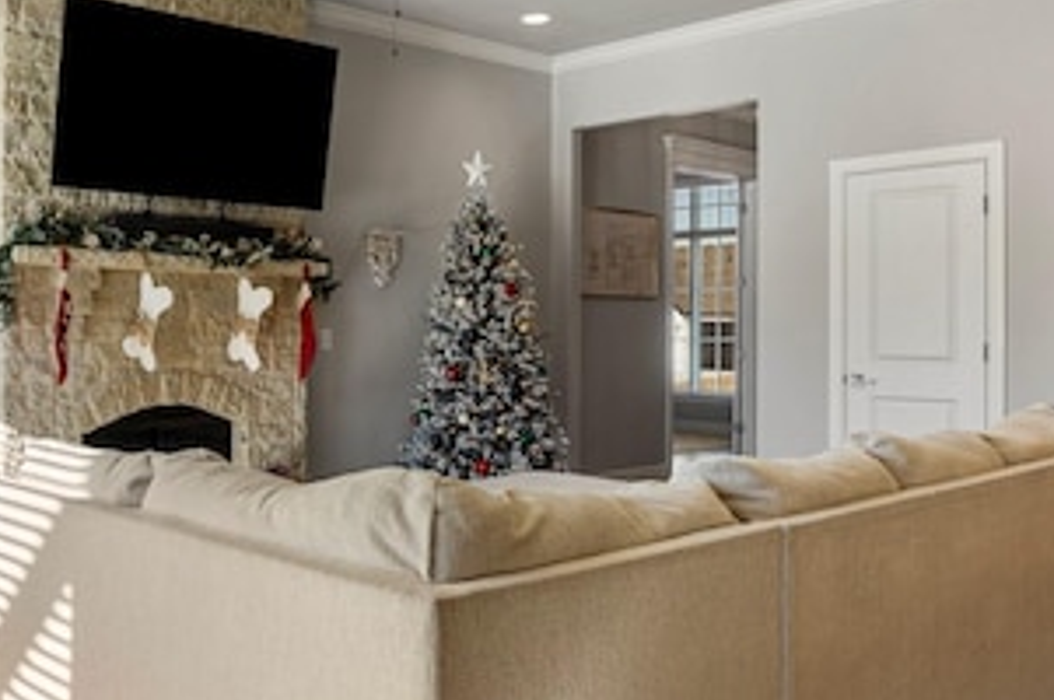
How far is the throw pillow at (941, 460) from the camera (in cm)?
271.5
